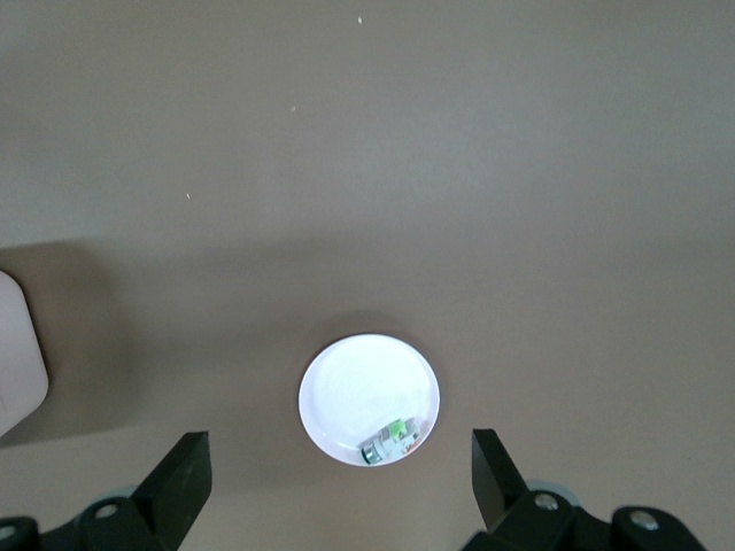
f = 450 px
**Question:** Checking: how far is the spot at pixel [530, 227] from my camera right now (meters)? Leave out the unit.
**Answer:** 0.567

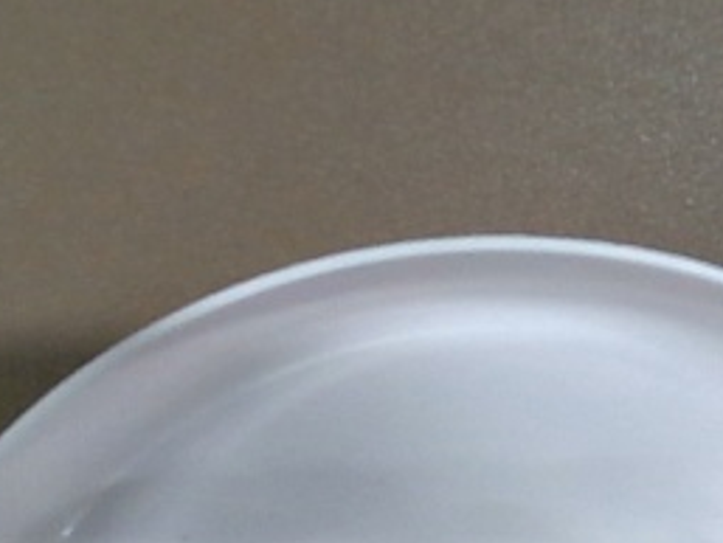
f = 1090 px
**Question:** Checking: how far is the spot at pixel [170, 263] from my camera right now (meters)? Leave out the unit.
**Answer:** 0.159

